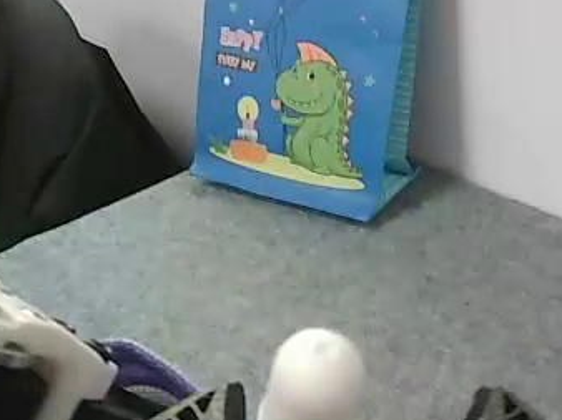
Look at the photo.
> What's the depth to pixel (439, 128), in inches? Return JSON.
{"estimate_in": 23.6}
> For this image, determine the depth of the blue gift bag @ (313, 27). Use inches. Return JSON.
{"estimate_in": 22.2}
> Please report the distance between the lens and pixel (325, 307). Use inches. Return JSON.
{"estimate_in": 19.2}
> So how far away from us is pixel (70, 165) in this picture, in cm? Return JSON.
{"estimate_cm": 75.0}
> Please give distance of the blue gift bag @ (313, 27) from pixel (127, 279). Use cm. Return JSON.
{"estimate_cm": 23.0}
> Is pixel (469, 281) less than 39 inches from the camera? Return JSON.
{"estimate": true}
